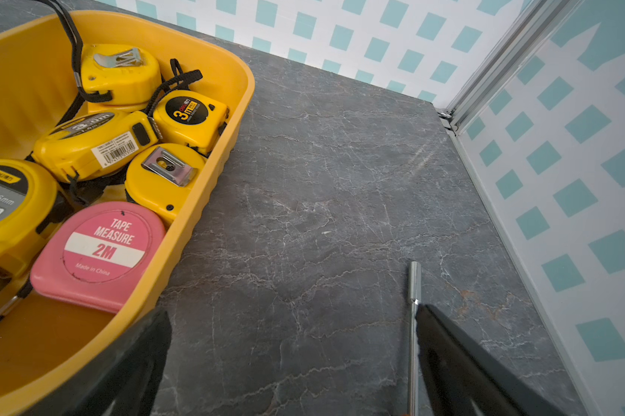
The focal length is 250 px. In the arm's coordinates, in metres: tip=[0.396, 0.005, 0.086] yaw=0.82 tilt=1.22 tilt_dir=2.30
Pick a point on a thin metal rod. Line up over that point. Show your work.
Thin metal rod: at (414, 290)
Spot straight below the gripper: (260, 368)
Gap right in the picture ≈ 0.118 m
Gap up in the picture ≈ 0.053 m
Picture right, in the arm's axes = (cos(yaw), sin(yaw)) = (cos(0.82), sin(0.82)) = (0.682, 0.731)
Picture up, in the arm's axes = (-sin(yaw), cos(yaw)) = (-0.731, 0.682)
Move = gap right × picture right + gap up × picture up = 0.118 × (0.682, 0.731) + 0.053 × (-0.731, 0.682) = (0.042, 0.122) m
Goal = tip + move = (0.396, 0.005) + (0.042, 0.122) = (0.438, 0.127) m
Length of the move = √(0.042² + 0.122²) = 0.129 m
Lined up before moving (within 0.02 m)? 0.129 ≥ 0.02, so no
